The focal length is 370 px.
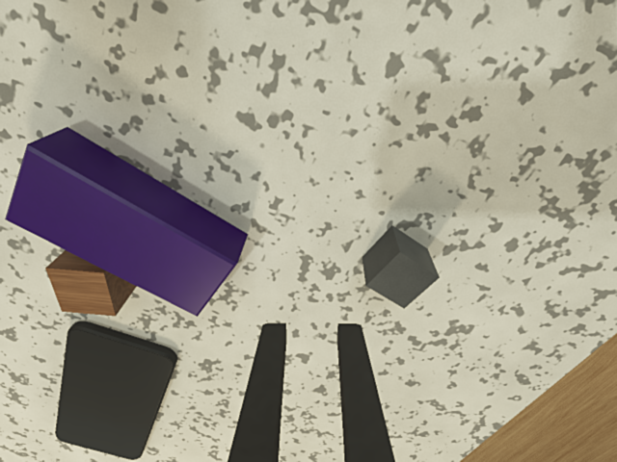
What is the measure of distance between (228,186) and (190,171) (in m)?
0.021

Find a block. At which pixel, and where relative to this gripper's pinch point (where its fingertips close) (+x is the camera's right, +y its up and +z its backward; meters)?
[122, 220], offset (-0.091, 0.034, -0.069)

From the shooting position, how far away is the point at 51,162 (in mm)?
163

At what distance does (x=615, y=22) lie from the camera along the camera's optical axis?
15.2 centimetres

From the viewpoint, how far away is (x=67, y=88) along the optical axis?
177 mm

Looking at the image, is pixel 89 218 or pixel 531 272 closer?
pixel 89 218

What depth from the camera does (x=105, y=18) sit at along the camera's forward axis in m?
0.161

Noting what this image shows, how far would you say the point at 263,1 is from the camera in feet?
0.507

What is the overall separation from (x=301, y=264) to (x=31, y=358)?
0.760ft

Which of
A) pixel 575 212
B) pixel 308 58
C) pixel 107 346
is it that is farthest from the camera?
pixel 107 346

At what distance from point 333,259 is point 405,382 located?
0.413 feet

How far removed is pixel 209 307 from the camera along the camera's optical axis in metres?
0.246

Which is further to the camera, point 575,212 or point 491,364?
point 491,364

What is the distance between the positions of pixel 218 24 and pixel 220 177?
7.2cm

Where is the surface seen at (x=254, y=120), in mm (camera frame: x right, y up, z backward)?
(-27, 55, -181)

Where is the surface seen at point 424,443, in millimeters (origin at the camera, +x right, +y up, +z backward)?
(100, -183, -315)

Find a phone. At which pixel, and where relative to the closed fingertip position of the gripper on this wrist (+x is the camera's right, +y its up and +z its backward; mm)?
(111, 390), offset (-155, -95, -178)

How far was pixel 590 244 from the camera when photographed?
207mm

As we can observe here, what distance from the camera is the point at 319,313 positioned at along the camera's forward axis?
0.244 metres
